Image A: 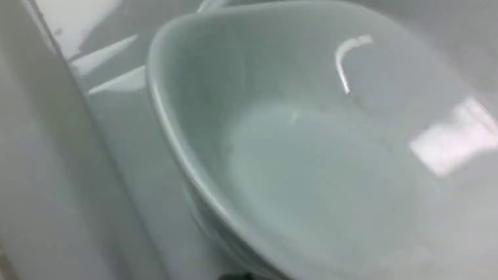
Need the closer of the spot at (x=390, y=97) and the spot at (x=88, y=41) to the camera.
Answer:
spot at (x=390, y=97)
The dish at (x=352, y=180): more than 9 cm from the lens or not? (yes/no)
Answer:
Yes
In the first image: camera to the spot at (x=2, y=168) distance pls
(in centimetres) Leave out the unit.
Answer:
18.0
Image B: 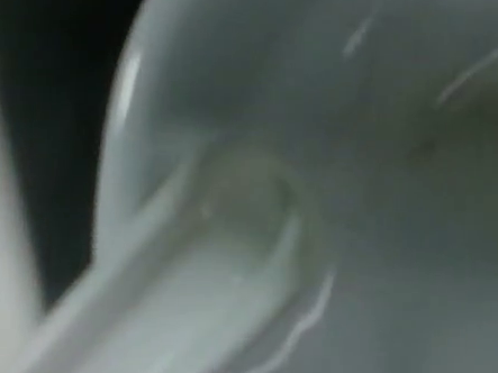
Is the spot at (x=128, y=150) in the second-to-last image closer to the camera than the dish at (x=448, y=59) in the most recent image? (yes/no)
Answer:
No
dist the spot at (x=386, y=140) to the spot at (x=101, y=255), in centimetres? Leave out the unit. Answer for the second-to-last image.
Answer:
10.5
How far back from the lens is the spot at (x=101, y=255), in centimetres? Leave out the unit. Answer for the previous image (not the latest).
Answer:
18.4
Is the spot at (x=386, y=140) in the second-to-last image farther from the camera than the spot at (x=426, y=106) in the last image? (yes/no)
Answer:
Yes
